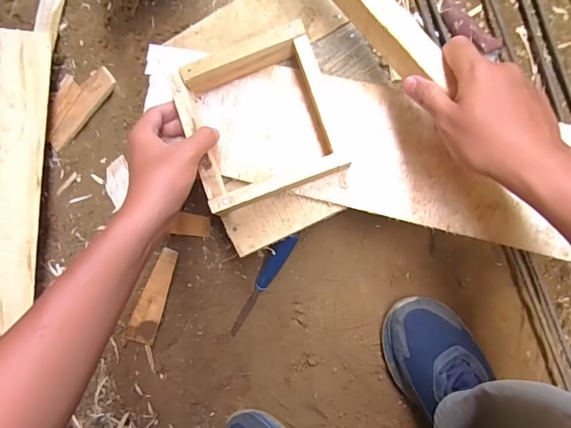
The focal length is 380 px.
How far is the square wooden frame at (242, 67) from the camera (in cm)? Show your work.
Endpoints: (233, 46), (286, 191)
True span ≈ 16.2 cm
Span in the image = √((286 − 233)² + (191 − 46)²) = 154 px
Distance = focal length × true span / span in the image = 380 × 16.2 / 154 = 40.0 cm
